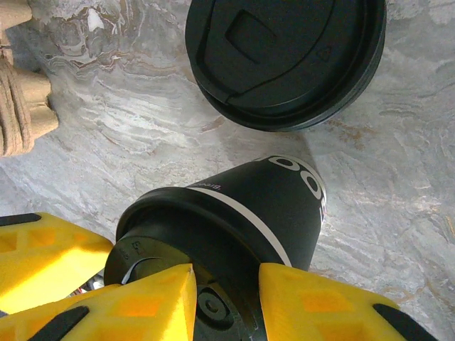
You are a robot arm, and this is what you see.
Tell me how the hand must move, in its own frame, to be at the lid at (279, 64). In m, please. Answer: right 0.019, up 0.063 and forward 0.049
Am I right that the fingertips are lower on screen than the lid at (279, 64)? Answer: yes
